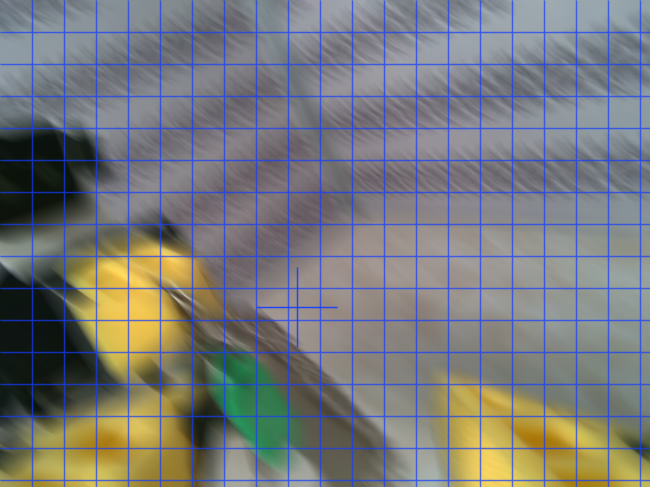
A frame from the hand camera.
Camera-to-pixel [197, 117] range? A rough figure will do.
0.76 m.
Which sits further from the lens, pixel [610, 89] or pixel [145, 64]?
Pixel [145, 64].
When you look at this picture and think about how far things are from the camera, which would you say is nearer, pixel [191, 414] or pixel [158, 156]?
Pixel [191, 414].
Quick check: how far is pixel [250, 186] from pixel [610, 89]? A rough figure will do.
0.62 m.
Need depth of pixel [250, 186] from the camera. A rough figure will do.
0.84 m.
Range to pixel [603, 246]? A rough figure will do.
0.50 m.
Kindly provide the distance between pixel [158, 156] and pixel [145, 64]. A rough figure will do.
0.16 m.
